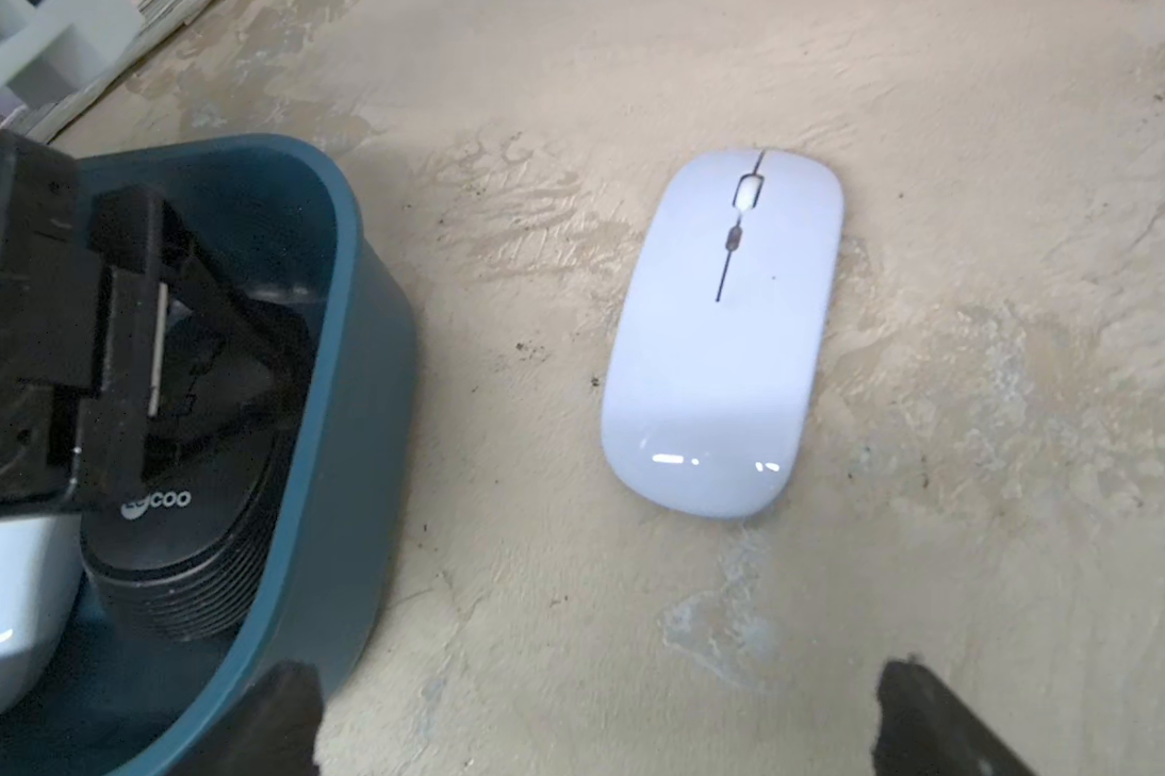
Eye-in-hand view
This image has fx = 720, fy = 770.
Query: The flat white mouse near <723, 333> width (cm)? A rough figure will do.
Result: 6 centimetres
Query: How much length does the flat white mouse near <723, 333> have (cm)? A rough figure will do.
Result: 11 centimetres
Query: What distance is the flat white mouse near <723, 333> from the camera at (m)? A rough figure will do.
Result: 0.20 metres
